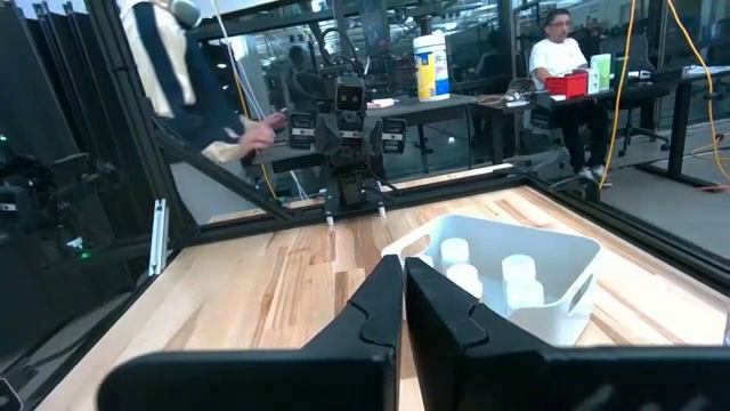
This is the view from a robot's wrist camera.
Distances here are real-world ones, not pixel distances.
Question: Tell me the distance between the point at 650,203 and the point at 640,79.
Answer: approx. 0.85 metres

Question: Which is the more faraway one, the point at 640,79 or the point at 642,43?
Answer: the point at 642,43

Question: Report the depth value at the point at 525,296.
Answer: approx. 0.33 metres

Question: the depth at the point at 245,216?
Answer: approx. 0.83 metres

